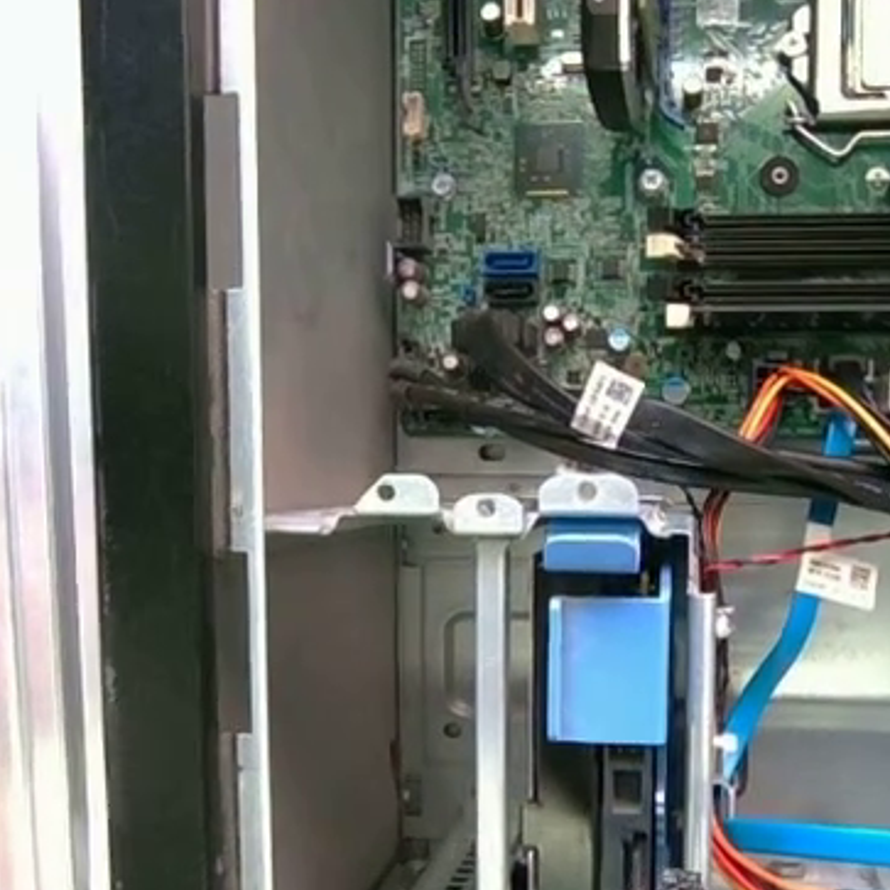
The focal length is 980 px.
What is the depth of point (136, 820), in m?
0.17
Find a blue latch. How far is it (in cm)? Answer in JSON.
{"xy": [611, 643], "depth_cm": 17.2}
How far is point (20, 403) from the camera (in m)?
0.35
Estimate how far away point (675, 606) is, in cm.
18.1
